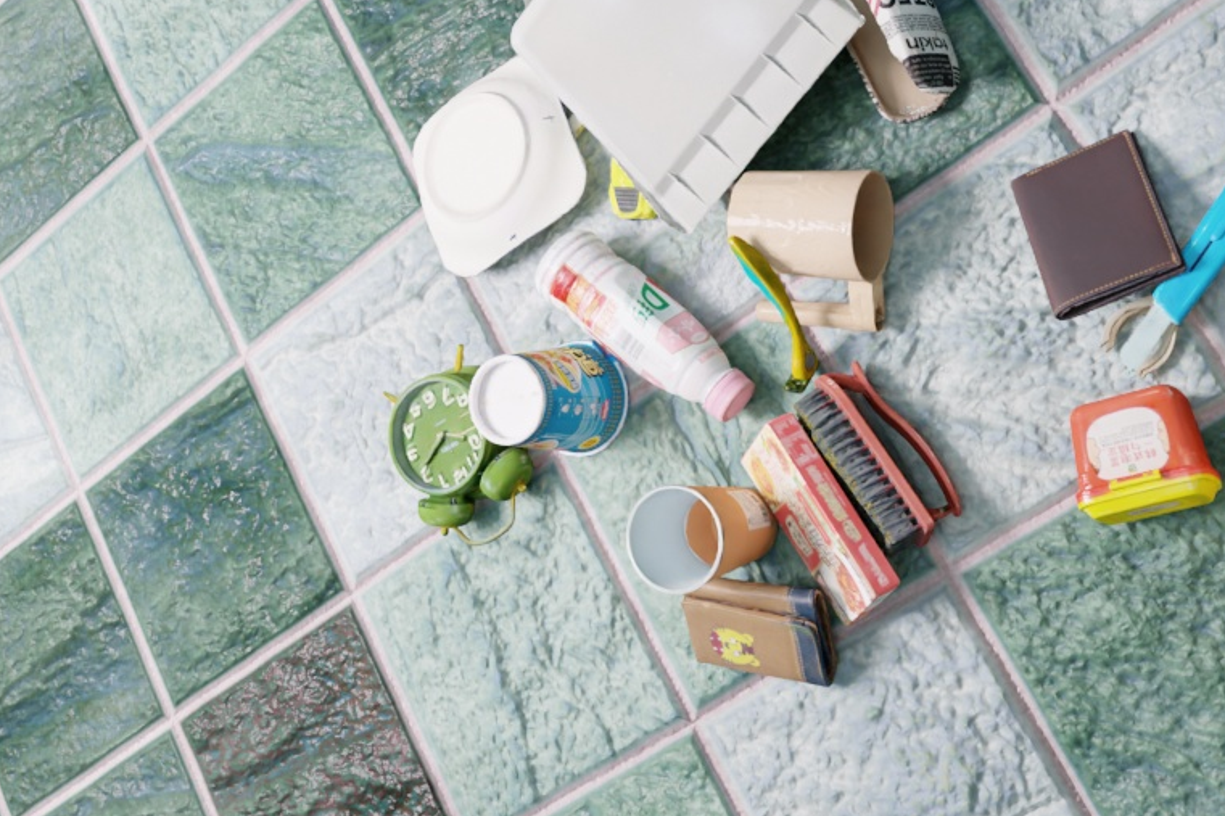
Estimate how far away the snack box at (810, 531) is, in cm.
110.7
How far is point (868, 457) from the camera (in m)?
1.07
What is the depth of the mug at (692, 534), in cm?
111.2
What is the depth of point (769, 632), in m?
1.11
